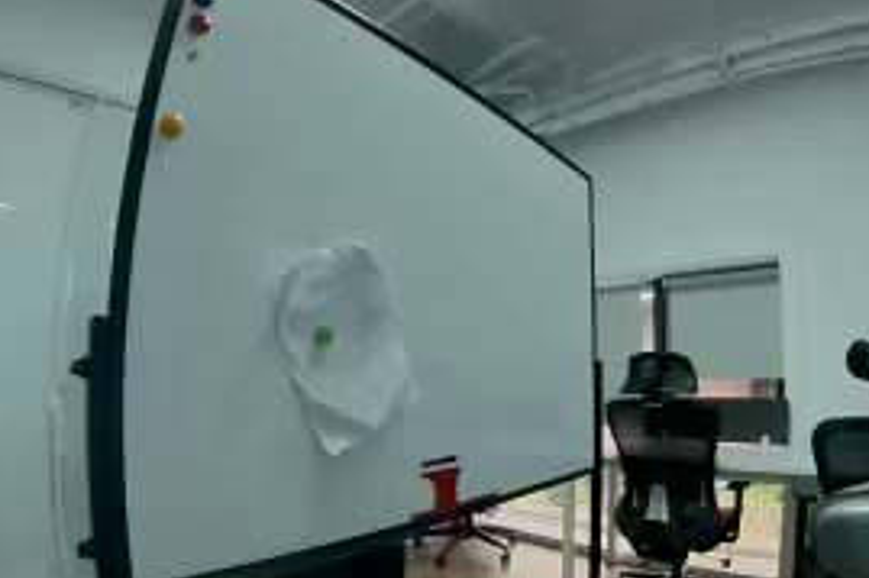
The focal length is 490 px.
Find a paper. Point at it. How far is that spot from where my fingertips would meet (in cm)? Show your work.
Where the fingertips would meet: at (539, 575), depth ≈ 11.0 cm
Paper: at (337, 327), depth ≈ 70.8 cm
Forward = object depth - fingertip depth = 70.8 - 11.0 = 59.8 cm
Right of the fingertips ≈ -26.0 cm
Down from the fingertips ≈ -8.9 cm
Total distance = sqrt(forward^2 + right^2 + down^2) = sqrt(59.8^2 + (-26.0)^2 + (-8.9)^2) = 65.8 cm
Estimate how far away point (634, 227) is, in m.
3.017
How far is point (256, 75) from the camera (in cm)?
59.6
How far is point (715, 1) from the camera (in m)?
2.442
